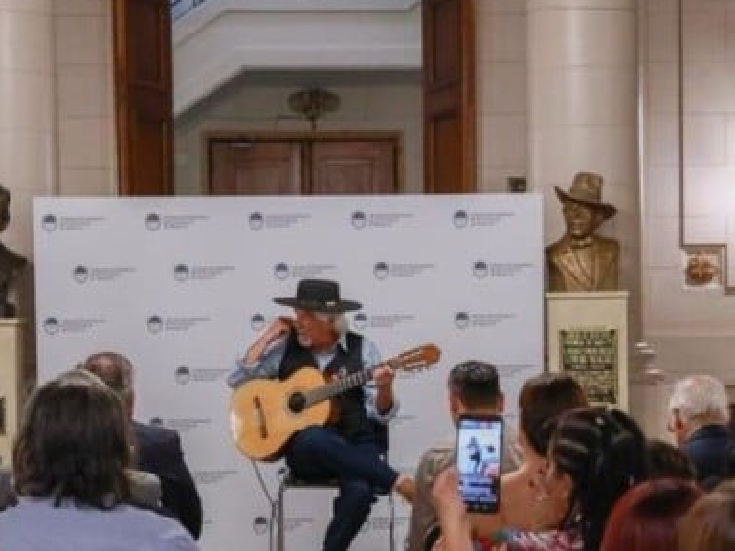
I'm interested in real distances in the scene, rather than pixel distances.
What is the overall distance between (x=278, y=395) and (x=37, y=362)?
2084mm

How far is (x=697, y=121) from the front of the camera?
12007 mm

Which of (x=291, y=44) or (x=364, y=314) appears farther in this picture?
(x=291, y=44)

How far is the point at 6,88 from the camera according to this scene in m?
10.7

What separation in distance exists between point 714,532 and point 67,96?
9.96 m

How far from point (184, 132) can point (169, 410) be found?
25.1ft

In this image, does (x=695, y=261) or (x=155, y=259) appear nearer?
(x=155, y=259)

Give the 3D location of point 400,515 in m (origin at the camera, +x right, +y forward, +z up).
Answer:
(0.16, 9.53, -1.12)

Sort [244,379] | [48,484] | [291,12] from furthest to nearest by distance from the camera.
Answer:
1. [291,12]
2. [244,379]
3. [48,484]

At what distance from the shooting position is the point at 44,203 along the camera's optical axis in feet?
32.8

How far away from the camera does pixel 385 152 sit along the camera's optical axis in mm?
17557

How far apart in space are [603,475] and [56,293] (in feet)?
21.8

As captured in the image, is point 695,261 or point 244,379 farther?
point 695,261

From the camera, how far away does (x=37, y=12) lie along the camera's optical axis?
10.9 m

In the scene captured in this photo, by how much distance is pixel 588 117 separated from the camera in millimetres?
10789

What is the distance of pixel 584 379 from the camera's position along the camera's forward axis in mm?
10241

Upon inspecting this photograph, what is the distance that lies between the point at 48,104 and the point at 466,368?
17.3 ft

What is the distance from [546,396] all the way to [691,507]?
2.40 metres

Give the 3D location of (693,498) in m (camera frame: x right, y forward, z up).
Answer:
(0.43, 2.70, -0.30)

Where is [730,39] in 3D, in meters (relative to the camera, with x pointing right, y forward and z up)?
(2.13, 12.06, 1.39)

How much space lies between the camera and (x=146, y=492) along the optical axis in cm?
476

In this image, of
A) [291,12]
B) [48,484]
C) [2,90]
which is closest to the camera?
[48,484]

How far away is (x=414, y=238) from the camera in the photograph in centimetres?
985
